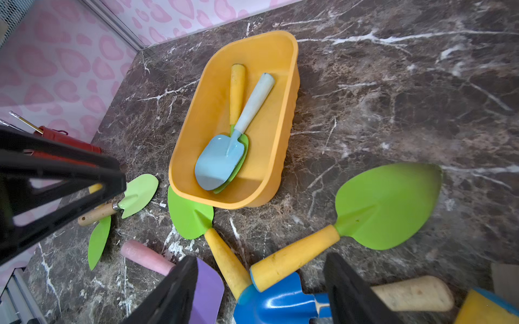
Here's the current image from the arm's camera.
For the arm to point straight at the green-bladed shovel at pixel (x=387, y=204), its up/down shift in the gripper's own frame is 3 cm down.
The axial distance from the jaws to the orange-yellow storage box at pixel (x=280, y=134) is 14 cm.
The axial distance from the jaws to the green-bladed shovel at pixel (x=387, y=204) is 9 cm.
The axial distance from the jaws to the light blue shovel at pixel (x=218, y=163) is 19 cm.
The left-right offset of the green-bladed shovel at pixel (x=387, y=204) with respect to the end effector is 13 cm to the right.
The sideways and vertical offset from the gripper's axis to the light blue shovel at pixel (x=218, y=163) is 6 cm to the left and 4 cm down.
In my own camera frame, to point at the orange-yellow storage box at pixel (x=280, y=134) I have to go up.
